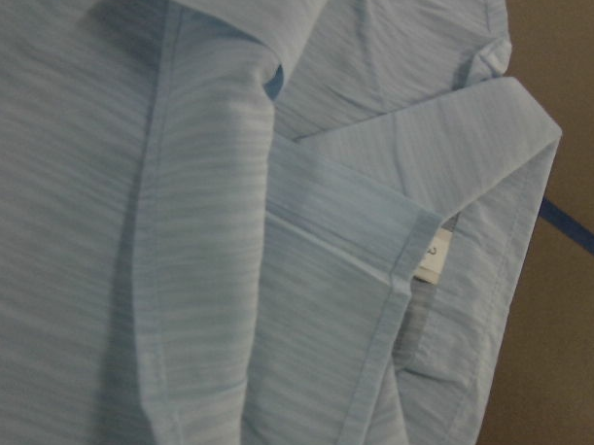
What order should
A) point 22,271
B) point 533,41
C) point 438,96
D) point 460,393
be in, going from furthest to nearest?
point 533,41 > point 438,96 > point 460,393 > point 22,271

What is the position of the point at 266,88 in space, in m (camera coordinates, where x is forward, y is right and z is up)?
(0.168, -0.011, 0.050)

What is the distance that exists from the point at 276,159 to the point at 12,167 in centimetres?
8.8

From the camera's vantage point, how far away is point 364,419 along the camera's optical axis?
167 mm

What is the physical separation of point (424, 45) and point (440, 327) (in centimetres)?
12.6

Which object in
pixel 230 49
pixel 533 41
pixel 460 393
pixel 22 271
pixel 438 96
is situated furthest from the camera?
pixel 533 41

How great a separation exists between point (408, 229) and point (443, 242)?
18 mm

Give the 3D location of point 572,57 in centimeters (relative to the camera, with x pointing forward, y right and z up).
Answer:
(24.5, 15.0, 9.0)

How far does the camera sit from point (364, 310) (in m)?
0.17

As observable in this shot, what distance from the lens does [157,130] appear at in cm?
15.7

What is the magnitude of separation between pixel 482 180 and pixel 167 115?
0.14m

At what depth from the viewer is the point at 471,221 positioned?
0.652 feet

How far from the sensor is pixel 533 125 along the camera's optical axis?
0.693ft

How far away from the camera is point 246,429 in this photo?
0.15m

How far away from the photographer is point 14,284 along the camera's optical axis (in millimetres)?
137

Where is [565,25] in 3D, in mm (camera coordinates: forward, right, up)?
(247, 147, 108)

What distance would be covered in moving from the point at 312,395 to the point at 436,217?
9.0 cm

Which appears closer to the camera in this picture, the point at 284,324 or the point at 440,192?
the point at 284,324

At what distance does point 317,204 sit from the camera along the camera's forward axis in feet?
0.57

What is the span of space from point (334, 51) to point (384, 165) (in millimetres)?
52

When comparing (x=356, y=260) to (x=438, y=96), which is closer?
(x=356, y=260)

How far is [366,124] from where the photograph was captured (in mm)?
187

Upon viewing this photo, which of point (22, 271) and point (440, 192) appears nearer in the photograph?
point (22, 271)
